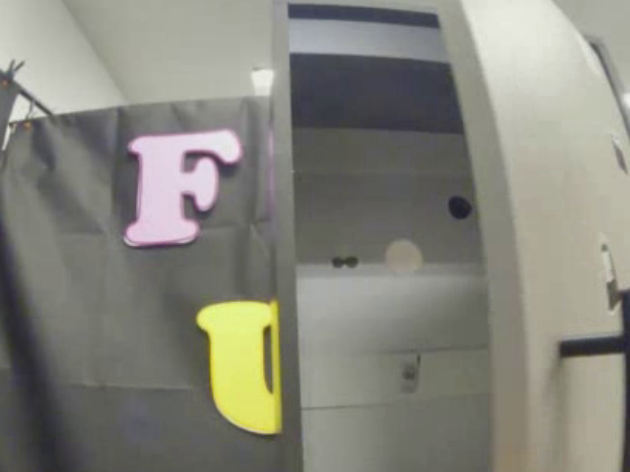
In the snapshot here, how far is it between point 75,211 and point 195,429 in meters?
0.692

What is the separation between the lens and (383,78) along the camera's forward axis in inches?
23.13

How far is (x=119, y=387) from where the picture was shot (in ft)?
3.222

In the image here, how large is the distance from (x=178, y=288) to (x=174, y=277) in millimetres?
32

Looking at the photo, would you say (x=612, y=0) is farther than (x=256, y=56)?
No

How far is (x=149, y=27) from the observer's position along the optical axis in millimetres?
2578

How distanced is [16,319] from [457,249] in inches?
38.26

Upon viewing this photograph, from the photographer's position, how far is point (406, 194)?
79.7 centimetres

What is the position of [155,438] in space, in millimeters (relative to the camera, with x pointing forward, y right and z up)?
(945, -343, -492)

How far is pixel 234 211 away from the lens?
4.004 ft

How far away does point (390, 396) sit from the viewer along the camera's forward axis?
68.7 cm

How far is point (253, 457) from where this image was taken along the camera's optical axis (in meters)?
0.957

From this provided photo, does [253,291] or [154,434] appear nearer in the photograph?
[154,434]

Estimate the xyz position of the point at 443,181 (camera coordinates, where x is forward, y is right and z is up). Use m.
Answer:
(0.813, 0.216, 0.106)

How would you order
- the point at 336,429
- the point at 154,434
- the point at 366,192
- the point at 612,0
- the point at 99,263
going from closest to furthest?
the point at 336,429, the point at 366,192, the point at 154,434, the point at 99,263, the point at 612,0

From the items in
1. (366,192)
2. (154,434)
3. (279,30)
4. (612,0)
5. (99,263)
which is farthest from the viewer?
(612,0)

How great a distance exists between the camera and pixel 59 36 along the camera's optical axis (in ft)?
7.091

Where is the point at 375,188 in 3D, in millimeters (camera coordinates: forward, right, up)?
(794, 98, 89)

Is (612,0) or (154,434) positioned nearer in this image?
(154,434)

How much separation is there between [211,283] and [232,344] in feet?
0.571

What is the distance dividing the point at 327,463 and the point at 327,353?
18.6 centimetres

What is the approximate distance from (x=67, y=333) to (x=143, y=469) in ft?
1.288

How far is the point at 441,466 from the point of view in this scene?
25.98 inches
